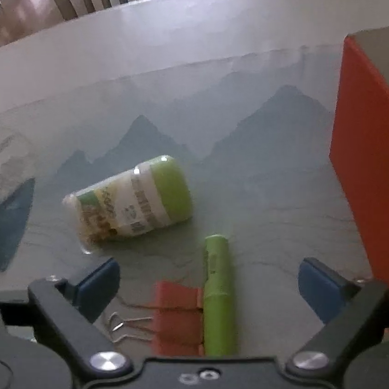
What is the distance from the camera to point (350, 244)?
0.194 m

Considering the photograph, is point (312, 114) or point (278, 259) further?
point (312, 114)

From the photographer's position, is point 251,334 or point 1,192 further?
point 1,192

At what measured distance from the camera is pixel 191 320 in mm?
184

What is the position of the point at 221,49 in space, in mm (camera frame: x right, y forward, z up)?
(25, 317, 143)

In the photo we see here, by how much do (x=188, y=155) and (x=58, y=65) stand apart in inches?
9.38

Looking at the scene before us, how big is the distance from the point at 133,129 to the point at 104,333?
0.544 feet

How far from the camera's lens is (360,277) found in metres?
0.181

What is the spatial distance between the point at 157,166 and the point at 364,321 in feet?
0.513

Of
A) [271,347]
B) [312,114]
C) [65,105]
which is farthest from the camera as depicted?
[65,105]

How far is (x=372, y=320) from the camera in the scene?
68 mm

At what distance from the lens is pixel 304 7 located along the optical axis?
33.2cm

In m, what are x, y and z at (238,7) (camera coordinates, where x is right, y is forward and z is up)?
(0.049, 0.354, 0.216)

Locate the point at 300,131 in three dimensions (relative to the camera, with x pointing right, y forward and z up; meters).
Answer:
(0.080, 0.247, 0.048)

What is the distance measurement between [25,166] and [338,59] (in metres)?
0.308

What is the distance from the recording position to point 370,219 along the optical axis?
0.167m

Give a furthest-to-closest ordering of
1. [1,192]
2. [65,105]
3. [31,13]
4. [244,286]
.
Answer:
[31,13]
[65,105]
[1,192]
[244,286]

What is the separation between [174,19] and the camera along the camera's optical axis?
0.368 metres

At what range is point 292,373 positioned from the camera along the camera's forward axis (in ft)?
0.172

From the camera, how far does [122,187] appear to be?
20.2 cm

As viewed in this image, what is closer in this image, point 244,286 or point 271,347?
point 271,347

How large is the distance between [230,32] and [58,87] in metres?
0.197

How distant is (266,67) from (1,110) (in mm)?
307
